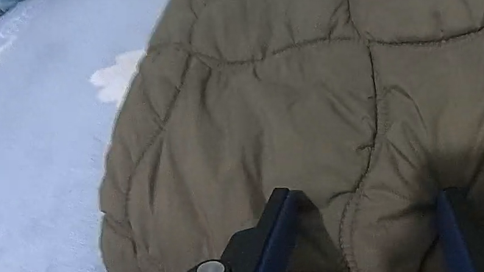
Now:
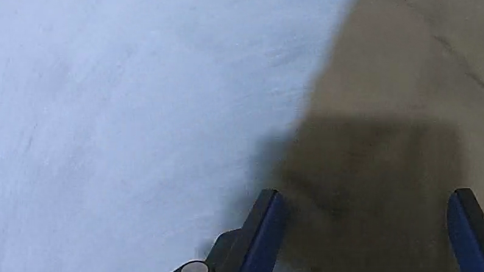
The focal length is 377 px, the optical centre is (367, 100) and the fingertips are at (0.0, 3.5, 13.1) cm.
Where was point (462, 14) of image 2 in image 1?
[214, 19]
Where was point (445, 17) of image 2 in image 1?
[196, 34]
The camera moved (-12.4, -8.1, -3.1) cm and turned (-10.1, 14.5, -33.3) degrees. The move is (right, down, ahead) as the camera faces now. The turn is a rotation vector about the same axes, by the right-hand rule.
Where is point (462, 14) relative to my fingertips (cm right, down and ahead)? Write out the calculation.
Same point in image 1: (214, 19)
Lens distortion: significant, but it mostly cancels in the depth
Corrected for the turn = (214, 19) rotated by (10.1, -14.5, 33.3) degrees = (186, -186)
Parallax in x = 186 - 462 = -276 px
Pixels from centre = 186 - 367 = -181 px
Depth = (focal length * move right - pixels from centre * move ahead) / parallax = (377 * (-12.4) - (-181) * (-3.1)) / (-276) = (-4674.8 - 561.1) / (-276) = -5235.9 / (-276) = 19.0 cm
Right of the camera ~ 5.0 cm
Down from the camera ~ -4.5 cm
Offset = (right, down, depth) - fingertips = (5.0, -4.5, 19.0) - (0.0, 3.5, 13.1) = (5.0, -8.0, 5.9) cm
Between the fingers? no
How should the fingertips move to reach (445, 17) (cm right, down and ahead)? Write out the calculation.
Same point in image 1: (196, 34)
Lens distortion: significant, but it mostly cancels in the depth
Corrected for the turn = (196, 34) rotated by (10.1, -14.5, 33.3) degrees = (156, -186)
Parallax in x = 156 - 445 = -289 px
Pixels from centre = 156 - 367 = -211 px
Depth = (focal length * move right - pixels from centre * move ahead) / parallax = (377 * (-12.4) - (-211) * (-3.1)) / (-289) = (-4674.8 - 654.1) / (-289) = -5328.9 / (-289) = 18.4 cm
Right of the camera ~ 3.9 cm
Down from the camera ~ -4.2 cm
Offset = (right, down, depth) - fingertips = (3.9, -4.2, 18.4) - (0.0, 3.5, 13.1) = (3.9, -7.7, 5.3) cm
Between the fingers? no
